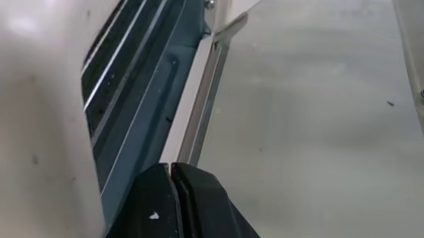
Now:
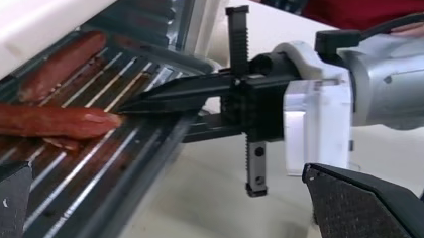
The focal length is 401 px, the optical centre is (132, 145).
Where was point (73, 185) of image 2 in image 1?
moved
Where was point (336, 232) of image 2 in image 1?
on the gripper
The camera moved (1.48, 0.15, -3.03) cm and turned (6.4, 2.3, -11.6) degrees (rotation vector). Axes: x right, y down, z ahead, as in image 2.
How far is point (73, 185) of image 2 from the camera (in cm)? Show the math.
Match in image 1: it moved, so can't triangulate
Estimated depth ~ 19.7 cm
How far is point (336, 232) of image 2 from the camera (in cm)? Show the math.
Match in image 1: it moves with the camera, so can't triangulate
Estimated depth ~ 8.8 cm
